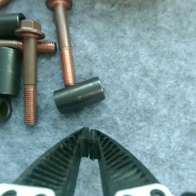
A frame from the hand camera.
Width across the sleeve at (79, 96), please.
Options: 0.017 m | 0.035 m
0.017 m

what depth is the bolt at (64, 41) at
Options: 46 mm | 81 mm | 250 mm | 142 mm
142 mm

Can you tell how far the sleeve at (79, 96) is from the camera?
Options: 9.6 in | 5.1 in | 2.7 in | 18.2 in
5.1 in

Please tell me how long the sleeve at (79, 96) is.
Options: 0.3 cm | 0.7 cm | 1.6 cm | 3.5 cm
3.5 cm

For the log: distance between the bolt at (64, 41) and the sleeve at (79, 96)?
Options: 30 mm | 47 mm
47 mm

